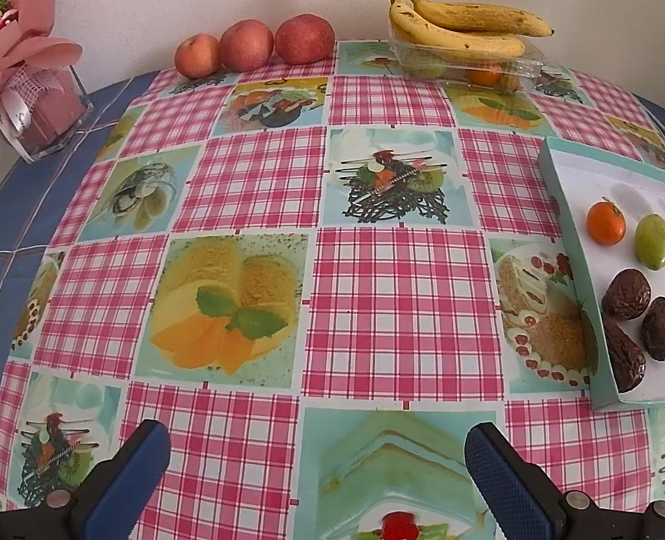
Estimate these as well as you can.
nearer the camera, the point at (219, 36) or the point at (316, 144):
The point at (316, 144)
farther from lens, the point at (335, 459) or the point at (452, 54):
The point at (452, 54)
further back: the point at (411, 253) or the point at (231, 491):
The point at (411, 253)
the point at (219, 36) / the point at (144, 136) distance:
23.4 centimetres
